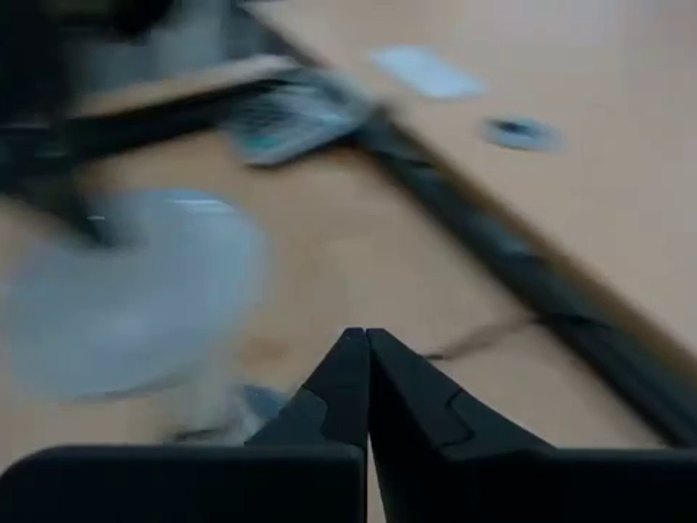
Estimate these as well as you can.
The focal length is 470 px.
From where the picture was taken, the surface at (282, 345) is about 34 cm away.
The surface at (355, 208) and the surface at (282, 345) are 17 cm apart.
Measured point to point, the surface at (324, 193) and the surface at (641, 340) are 29 cm apart.
Between the surface at (269, 474) and the surface at (273, 221), the one lying at greater depth is the surface at (273, 221).
The image puts the surface at (324, 193) at a depth of 47 cm.
Seen from the camera, the surface at (641, 340) lies at a depth of 34 cm.
